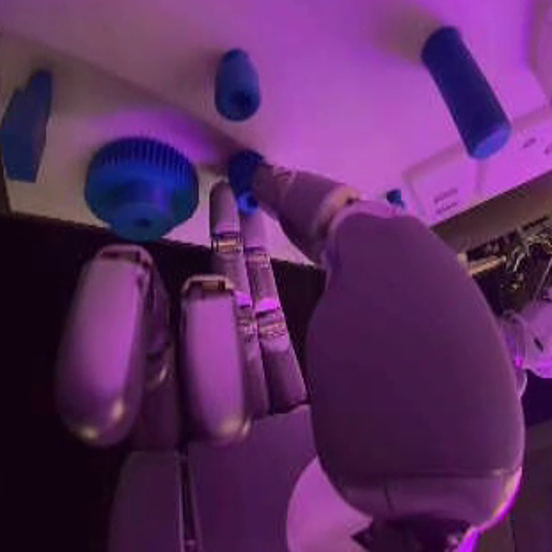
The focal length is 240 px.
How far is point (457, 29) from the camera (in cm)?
6.1
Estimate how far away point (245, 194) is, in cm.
11.4
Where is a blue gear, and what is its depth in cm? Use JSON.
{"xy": [141, 185], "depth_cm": 9.2}
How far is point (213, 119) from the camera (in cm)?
8.7
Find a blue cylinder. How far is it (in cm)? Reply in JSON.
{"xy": [465, 91], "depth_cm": 5.9}
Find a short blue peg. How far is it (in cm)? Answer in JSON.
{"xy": [236, 82], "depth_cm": 5.8}
